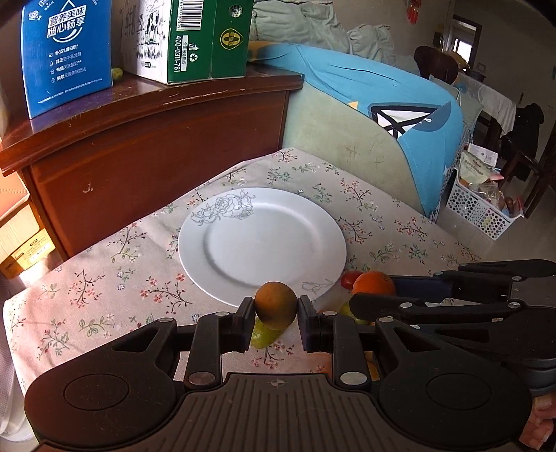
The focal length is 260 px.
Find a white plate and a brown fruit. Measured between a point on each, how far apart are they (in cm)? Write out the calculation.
White plate: pixel (244, 239), depth ~ 32.2 cm
Brown fruit: pixel (275, 298), depth ~ 14.5 cm
Gap across the image ~ 5.4 cm
Depth gap = 32.2 - 14.5 = 17.7 cm
Distance = sqrt(gap across the image**2 + depth gap**2) = sqrt(5.4**2 + 17.7**2) = 18.5 cm
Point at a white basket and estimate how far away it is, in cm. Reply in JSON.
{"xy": [468, 204], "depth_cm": 101.5}
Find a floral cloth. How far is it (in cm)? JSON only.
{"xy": [130, 280], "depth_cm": 25.8}
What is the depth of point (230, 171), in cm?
43.1
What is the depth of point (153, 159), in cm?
30.7
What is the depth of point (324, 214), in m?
0.360
